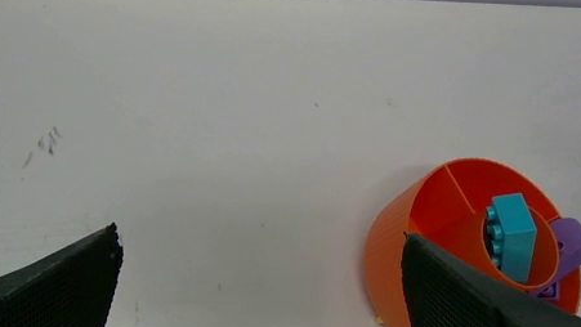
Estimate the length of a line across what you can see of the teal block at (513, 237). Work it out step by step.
Actual size ≈ 2.9 cm
Opposite edges: (487, 239), (535, 237)
Size in pixels = sqrt((535 - 487)^2 + (239 - 237)^2) = 48 px
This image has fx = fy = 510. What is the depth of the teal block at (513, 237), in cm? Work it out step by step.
Distance = focal length * actual size / size in pixels = 510 * 2.9 / 48 = 30.8 cm
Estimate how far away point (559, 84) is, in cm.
59.9
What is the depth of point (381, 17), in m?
0.571
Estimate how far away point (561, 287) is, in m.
0.377
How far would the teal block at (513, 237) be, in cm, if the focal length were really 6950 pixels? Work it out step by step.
Distance = focal length * actual size / size in pixels = 6950 * 2.9 / 48 = 419.9 cm
